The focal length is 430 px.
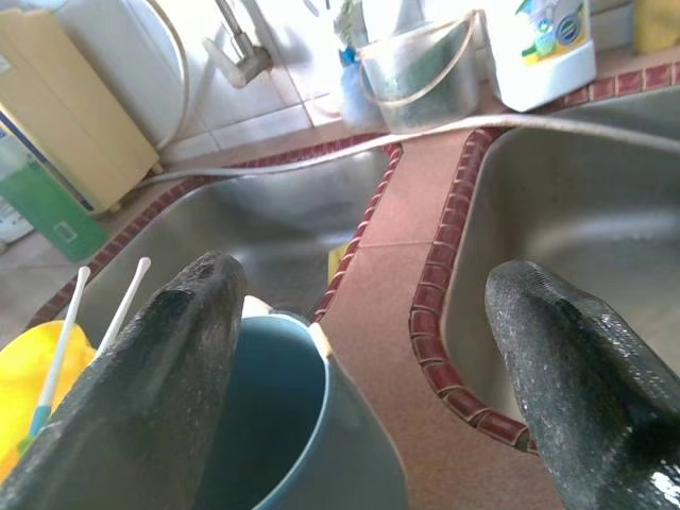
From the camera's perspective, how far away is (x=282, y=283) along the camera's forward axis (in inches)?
24.93

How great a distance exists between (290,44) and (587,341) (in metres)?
0.552

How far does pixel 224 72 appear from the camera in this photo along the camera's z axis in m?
0.516

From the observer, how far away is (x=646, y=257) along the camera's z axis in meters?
0.408

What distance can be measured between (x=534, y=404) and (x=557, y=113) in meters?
0.375

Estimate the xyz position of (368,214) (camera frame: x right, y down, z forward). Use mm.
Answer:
(24, -30, 373)

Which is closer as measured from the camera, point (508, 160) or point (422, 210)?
point (422, 210)

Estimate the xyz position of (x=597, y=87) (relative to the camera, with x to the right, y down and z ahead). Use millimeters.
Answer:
(224, -140, 373)

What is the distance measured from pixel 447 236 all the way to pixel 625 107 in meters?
0.206

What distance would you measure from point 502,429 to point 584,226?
1.070 feet

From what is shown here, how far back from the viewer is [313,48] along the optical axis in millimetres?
528

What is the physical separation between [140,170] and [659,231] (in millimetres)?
707

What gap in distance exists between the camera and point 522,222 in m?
0.431

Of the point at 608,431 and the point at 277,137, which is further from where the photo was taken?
the point at 277,137

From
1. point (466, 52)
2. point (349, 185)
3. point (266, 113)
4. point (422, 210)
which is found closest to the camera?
point (422, 210)

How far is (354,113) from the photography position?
495 mm

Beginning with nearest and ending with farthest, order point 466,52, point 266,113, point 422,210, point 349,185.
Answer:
point 422,210 → point 466,52 → point 349,185 → point 266,113

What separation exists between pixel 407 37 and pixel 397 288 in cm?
23.7

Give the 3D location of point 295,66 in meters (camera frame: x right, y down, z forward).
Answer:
(-0.058, -0.235, 0.554)

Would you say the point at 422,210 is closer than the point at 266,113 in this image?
Yes

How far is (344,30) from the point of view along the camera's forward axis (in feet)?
1.413

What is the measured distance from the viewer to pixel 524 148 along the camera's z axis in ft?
1.303

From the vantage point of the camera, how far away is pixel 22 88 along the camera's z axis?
0.569 m
